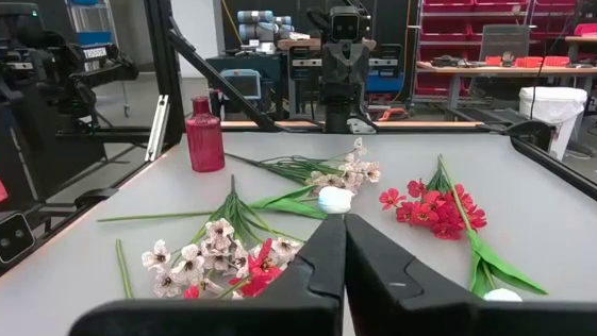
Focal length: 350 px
Say the depth of the point at <566, 107>. -> 251.7 cm
Report the depth value at the red vase at <205, 134>. -> 59.1 cm
Could you check if the point at <129, 304> is closer to the camera than 5 cm? -> yes
How far away from the viewer does the point at <90, 122> sit? -> 81.7 cm
How much distance separates the camera from the point at <56, 5>? -> 251.5 cm
I'd like the distance from the camera to the point at <199, 187>. -> 55.1 cm
Can you measure the point at <56, 5> to the red vase at <205, 134>? -> 272.1 cm
Estimate depth: the point at <22, 312>. -> 31.8 cm
